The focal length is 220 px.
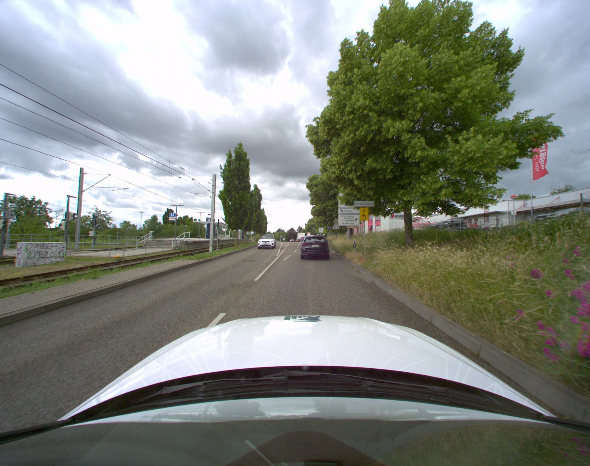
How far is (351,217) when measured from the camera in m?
21.4

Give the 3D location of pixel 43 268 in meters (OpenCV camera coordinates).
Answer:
(-13.46, 1.90, 11.63)

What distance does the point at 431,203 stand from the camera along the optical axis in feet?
26.9

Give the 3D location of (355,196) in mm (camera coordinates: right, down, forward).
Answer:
(3205, -1971, 12639)

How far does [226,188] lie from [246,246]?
7.04m

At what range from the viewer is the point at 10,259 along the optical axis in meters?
13.6

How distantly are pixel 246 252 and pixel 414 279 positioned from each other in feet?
51.6

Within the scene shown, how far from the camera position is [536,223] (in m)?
6.88

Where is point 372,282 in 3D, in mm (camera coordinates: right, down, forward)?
(2277, 1579, 6902)

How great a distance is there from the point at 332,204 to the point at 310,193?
3.09 meters

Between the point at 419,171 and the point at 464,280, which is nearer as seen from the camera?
the point at 464,280

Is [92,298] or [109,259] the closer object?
[92,298]

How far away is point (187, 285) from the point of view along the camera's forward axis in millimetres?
6685

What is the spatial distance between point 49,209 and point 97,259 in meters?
71.6

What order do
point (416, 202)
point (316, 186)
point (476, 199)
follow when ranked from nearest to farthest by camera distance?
point (476, 199) → point (416, 202) → point (316, 186)

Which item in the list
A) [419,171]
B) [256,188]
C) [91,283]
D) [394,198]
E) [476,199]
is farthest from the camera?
[256,188]

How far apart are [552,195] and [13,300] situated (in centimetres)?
5622

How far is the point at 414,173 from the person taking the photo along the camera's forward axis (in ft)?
31.2

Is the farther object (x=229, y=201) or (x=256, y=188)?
(x=256, y=188)

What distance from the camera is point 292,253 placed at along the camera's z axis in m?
17.5

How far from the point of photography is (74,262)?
1381 centimetres

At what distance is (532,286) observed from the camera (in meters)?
2.93

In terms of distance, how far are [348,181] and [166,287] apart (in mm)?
8558
